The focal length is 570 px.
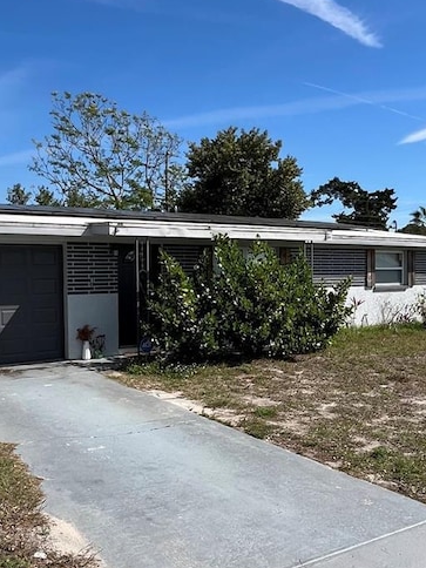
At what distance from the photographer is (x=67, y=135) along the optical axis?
32723 millimetres

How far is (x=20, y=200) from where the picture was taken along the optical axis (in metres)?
38.4

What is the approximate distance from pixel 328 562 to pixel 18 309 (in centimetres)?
820

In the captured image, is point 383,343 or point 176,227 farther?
point 383,343

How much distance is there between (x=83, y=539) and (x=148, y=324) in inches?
266

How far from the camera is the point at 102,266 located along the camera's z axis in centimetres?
1108

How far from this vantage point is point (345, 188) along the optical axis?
159ft

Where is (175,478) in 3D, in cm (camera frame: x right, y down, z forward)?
(-32, 164, 474)

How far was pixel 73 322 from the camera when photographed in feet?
35.4

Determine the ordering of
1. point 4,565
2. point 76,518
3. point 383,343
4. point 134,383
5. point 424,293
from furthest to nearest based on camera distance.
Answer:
1. point 424,293
2. point 383,343
3. point 134,383
4. point 76,518
5. point 4,565

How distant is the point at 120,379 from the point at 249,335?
2.65 meters

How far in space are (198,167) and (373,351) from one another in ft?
63.5

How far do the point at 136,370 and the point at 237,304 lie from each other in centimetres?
221

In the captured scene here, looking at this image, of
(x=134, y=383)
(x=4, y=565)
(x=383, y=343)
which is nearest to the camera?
(x=4, y=565)

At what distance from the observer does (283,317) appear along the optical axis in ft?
35.3

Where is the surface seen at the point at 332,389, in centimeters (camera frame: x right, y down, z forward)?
(176, 155, 834)

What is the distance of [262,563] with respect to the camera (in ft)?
10.9

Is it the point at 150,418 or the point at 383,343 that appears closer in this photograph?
the point at 150,418

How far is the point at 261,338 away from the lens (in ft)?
34.4

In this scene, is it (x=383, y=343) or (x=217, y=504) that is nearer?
(x=217, y=504)

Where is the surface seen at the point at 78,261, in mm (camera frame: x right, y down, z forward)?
(-2576, -432, 10783)

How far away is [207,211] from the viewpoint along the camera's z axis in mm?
29025

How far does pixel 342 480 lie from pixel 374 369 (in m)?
5.50
